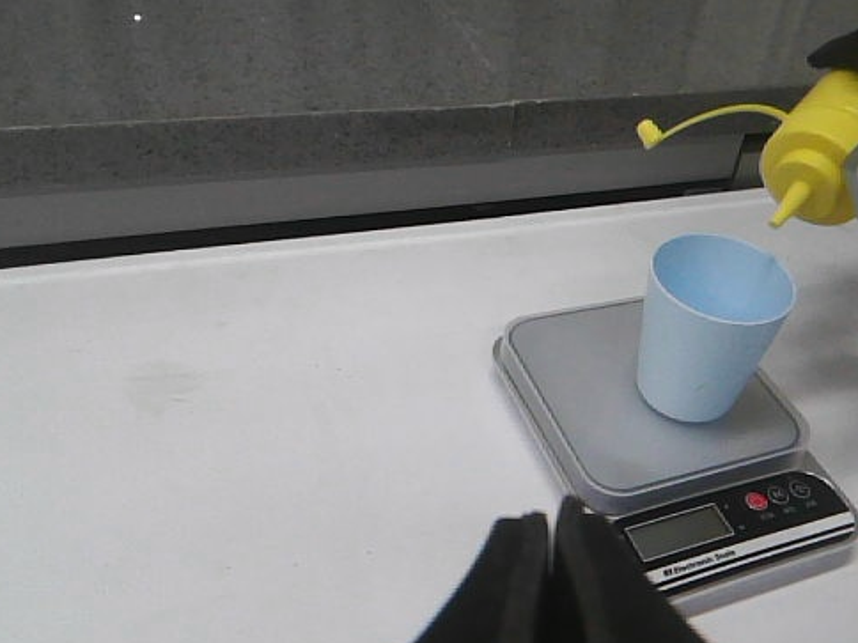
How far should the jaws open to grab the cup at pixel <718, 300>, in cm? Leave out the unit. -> 6.6
